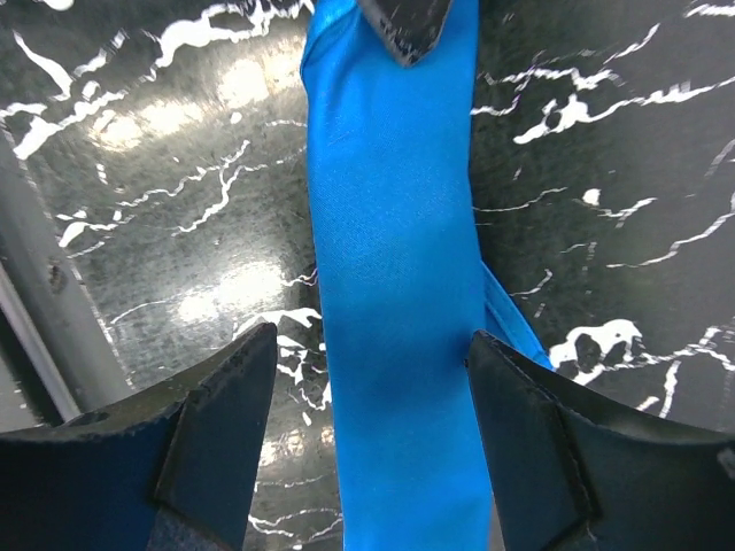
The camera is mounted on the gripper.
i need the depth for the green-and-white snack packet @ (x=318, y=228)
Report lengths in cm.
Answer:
Not in the image
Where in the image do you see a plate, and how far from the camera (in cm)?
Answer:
Not visible
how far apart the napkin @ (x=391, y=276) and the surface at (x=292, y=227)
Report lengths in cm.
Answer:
4.6 cm
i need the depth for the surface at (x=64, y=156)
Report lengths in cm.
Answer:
16.3 cm
